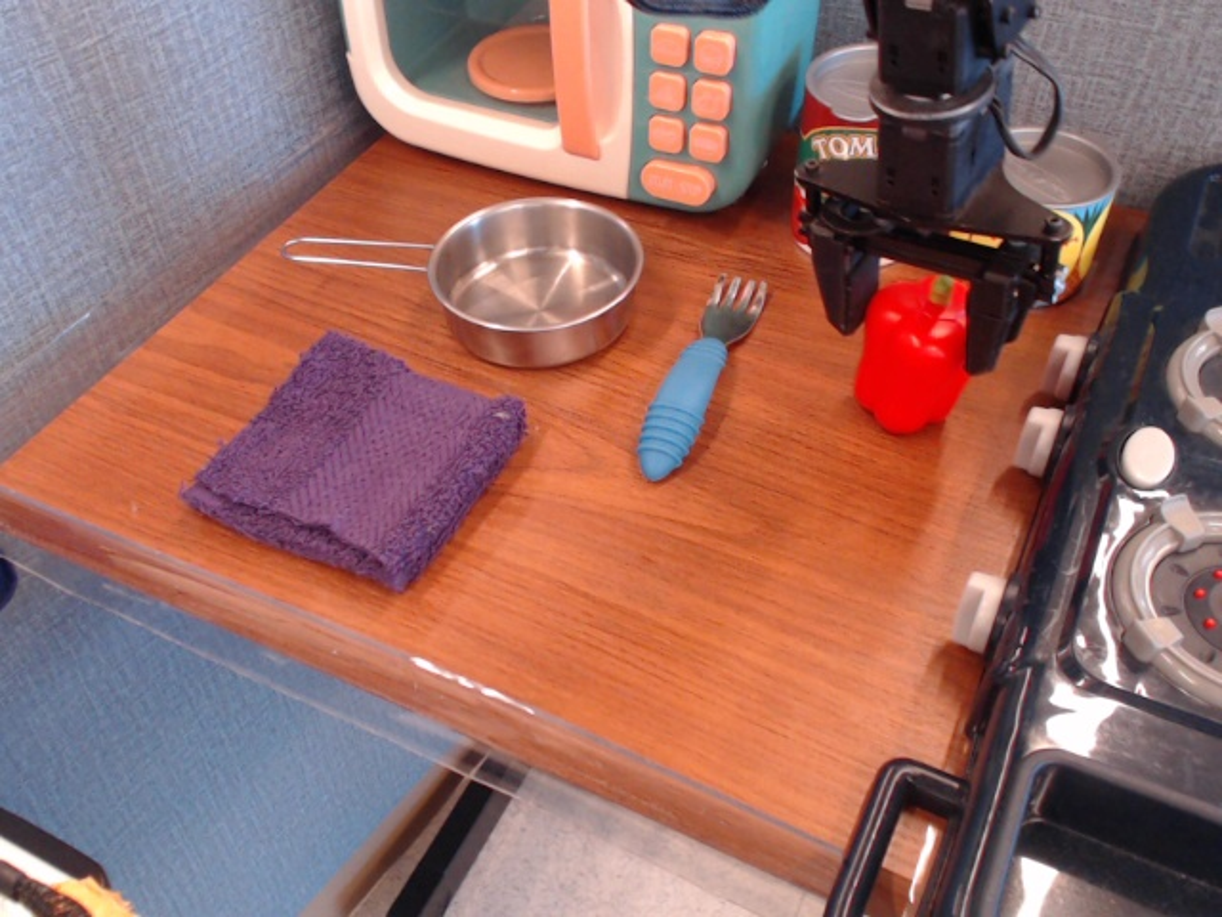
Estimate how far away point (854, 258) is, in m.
0.451
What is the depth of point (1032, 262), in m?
0.405
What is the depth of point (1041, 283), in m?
0.404
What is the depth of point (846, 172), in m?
0.433
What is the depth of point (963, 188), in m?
0.402
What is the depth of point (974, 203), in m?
0.408
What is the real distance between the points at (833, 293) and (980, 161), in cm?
7.6
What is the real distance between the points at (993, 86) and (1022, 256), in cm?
5.8
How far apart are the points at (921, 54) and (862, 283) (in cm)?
11.4
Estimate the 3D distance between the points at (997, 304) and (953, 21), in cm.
10.2
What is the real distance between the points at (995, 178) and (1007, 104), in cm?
2.6
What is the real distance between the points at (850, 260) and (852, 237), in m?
0.010
